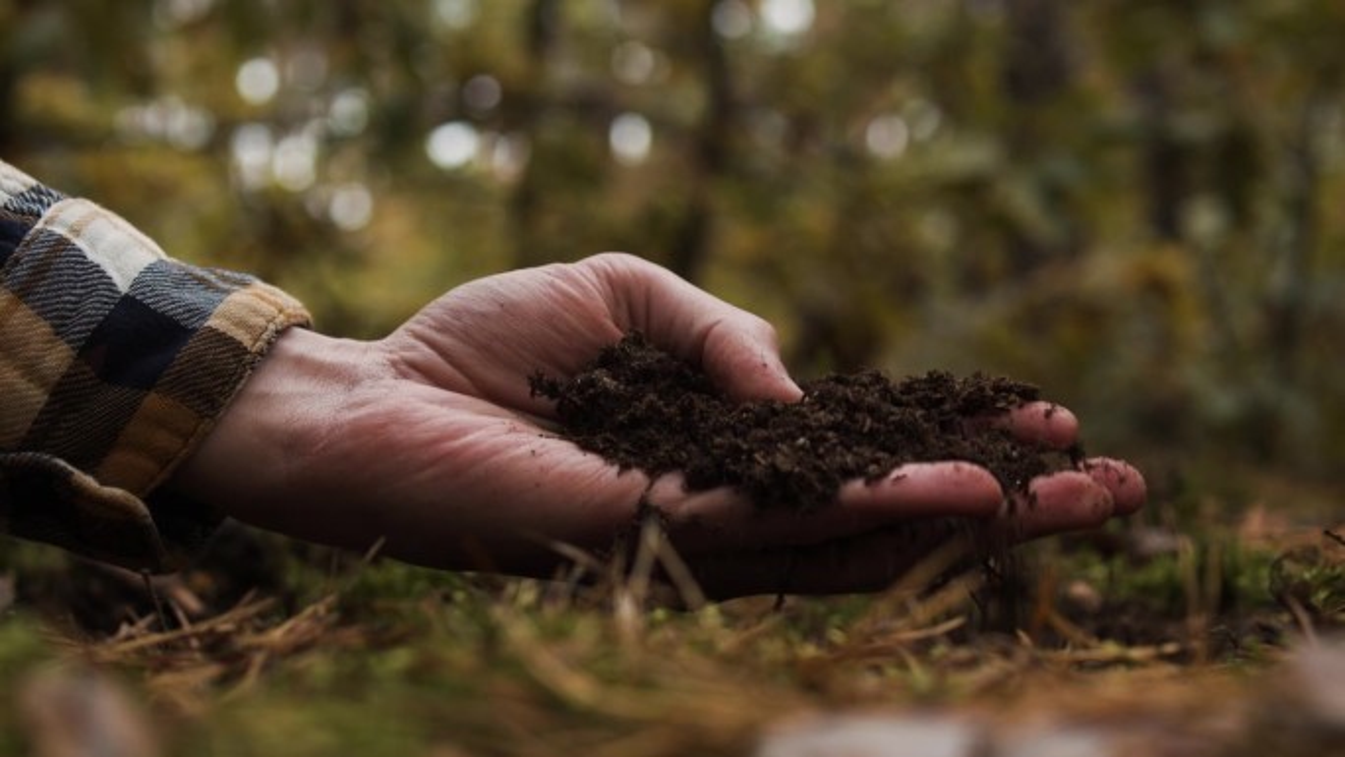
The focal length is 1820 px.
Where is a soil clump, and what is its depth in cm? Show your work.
Pixel: (787, 435)
Endpoints: (535, 392), (1066, 463)
Span in pixels = sqrt((1066 - 535)^2 + (463 - 392)^2) = 536 px
True span: about 10.5 cm
Depth = focal length * true span / span in pixels = 1820 * 10.5 / 536 = 35.7 cm
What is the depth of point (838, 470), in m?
0.335
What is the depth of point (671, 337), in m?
0.393
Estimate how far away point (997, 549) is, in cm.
34.5
